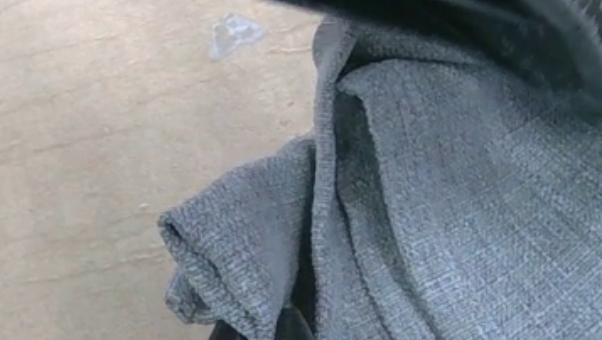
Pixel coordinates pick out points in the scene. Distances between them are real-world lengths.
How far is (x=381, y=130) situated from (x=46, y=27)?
0.134 m

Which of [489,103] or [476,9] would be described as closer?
[476,9]

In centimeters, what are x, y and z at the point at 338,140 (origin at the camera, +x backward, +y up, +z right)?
(-16.6, 0.6, 0.8)

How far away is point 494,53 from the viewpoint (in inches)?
4.68

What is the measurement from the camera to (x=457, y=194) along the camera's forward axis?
15.3cm

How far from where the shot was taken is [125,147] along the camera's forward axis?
20.3 centimetres

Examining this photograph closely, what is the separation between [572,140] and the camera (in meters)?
0.149

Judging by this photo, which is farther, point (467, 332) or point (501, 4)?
point (467, 332)

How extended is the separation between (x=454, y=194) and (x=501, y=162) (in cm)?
1.2

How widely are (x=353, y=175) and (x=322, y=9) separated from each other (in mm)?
53

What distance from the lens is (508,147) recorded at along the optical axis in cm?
15.4

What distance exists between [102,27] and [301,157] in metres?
0.109

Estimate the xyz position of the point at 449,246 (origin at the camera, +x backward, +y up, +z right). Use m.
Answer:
(-0.148, -0.016, 0.030)

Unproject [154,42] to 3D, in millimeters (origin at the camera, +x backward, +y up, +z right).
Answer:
(-226, 38, -45)

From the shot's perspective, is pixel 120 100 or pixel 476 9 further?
pixel 120 100

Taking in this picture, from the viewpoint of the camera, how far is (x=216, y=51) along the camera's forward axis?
0.217 m

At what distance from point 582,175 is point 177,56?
123 millimetres

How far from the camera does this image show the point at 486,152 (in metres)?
0.155

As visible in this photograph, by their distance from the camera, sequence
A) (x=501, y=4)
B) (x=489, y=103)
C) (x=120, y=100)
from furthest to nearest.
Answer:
(x=120, y=100)
(x=489, y=103)
(x=501, y=4)

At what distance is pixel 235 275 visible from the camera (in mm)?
123

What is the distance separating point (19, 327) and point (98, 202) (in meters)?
0.039

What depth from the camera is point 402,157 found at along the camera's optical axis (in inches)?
6.24

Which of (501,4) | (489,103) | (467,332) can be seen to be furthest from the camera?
(489,103)
